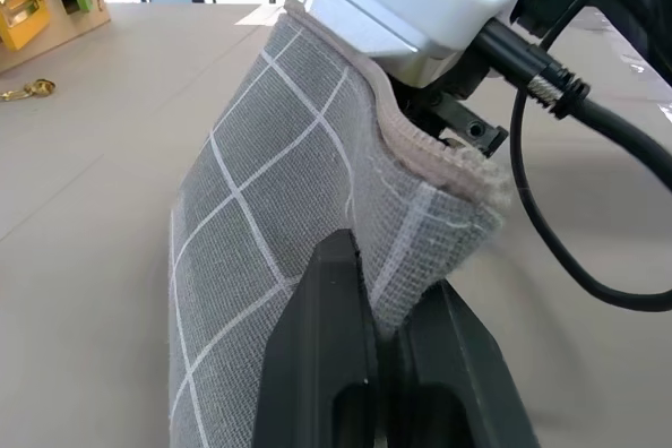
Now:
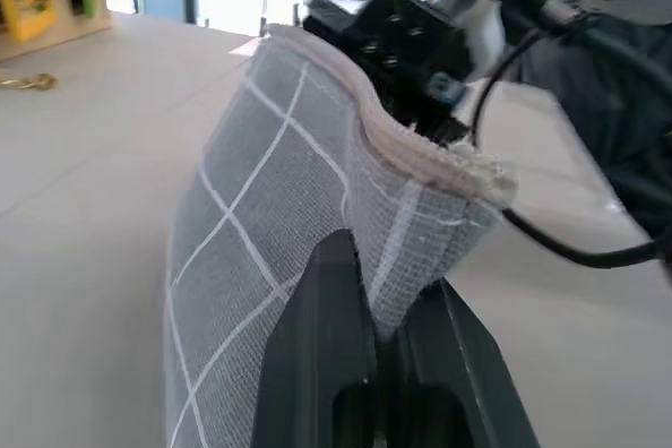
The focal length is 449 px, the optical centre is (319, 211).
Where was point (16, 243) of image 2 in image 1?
[16, 268]
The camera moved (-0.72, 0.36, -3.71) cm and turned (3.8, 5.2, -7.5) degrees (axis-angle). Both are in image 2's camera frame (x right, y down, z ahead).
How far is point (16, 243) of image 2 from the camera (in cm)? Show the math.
Match in image 1: (16, 268)
Lens distortion: small
Without the rotation = (16, 268) rotated by (-3.8, -5.2, 7.5) degrees = (-58, 257)
Disparity in x = -58 - 16 = -74 px
Pixels from centre = -58 - 319 = -377 px
Depth = (focal length * move right - pixels from centre * move ahead) / disparity = (449 * (-0.72) - (-377) * (-3.71)) / (-74) = (-323.28 - 1398.67) / (-74) = -1721.95 / (-74) = 23.3 cm
